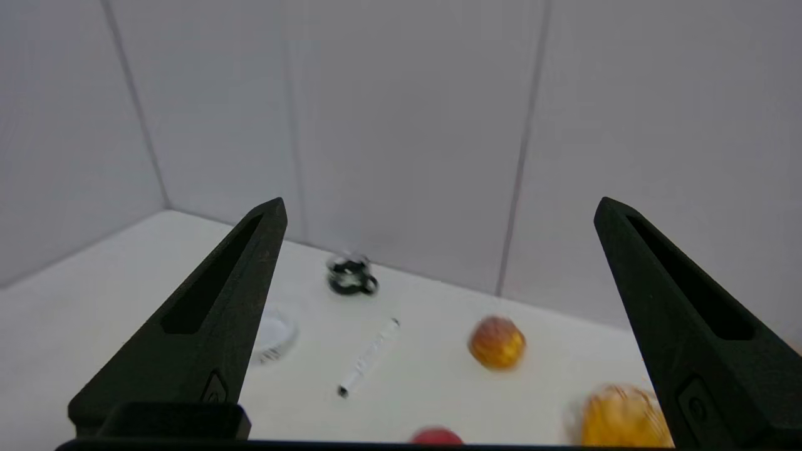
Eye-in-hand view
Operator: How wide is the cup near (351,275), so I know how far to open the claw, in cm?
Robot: 7.8 cm.
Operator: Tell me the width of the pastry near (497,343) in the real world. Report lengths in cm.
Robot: 7.6 cm.
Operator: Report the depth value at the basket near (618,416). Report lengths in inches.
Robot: 18.1 in.
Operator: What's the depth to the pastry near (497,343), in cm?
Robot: 56.5 cm.
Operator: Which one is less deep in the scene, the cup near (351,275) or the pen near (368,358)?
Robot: The pen.
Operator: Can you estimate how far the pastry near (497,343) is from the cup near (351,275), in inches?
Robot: 10.5 in.
